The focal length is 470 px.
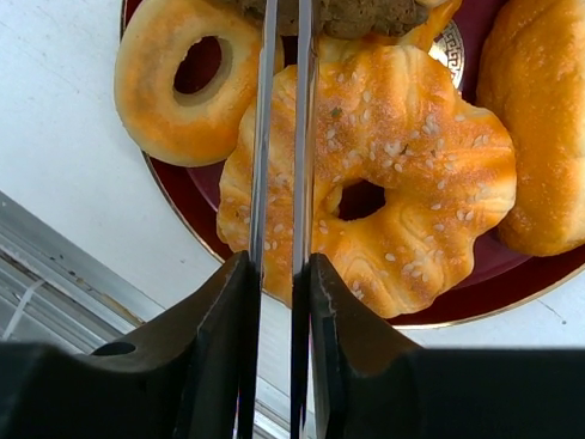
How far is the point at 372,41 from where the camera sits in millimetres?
213

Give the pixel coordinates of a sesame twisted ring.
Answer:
(419, 194)

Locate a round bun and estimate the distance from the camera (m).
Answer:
(580, 98), 0.196 m

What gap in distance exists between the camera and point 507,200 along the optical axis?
8.36 inches

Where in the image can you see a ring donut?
[162, 98]

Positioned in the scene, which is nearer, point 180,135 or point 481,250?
point 180,135

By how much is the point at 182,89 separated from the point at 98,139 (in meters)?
0.070

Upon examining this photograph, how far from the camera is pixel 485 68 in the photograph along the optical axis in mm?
239

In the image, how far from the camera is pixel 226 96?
9.19 inches

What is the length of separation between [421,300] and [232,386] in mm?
140

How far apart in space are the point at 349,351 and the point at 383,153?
144 millimetres

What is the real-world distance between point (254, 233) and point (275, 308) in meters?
0.171

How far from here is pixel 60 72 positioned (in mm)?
286

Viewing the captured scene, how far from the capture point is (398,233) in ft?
0.724

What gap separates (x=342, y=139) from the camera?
0.205 metres

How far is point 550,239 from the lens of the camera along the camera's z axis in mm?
239

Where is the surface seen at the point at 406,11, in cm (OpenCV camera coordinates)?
(4.9, -9.0, 19.9)

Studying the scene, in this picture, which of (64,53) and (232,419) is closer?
(232,419)

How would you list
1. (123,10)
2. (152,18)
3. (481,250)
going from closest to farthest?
1. (152,18)
2. (123,10)
3. (481,250)

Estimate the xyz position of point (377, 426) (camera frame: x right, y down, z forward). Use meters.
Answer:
(0.009, 0.022, 0.050)
